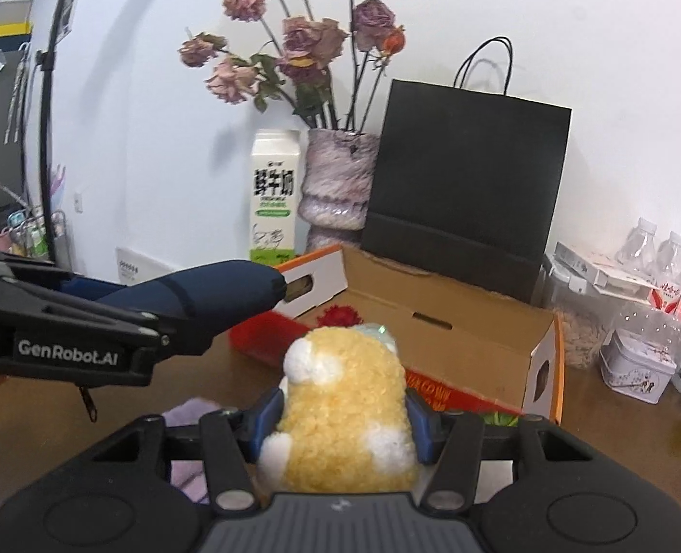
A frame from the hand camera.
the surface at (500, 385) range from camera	360 millimeters
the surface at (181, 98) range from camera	770 millimeters
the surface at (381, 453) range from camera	96 millimeters
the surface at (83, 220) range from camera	1213 millimeters
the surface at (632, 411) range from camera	318 millimeters
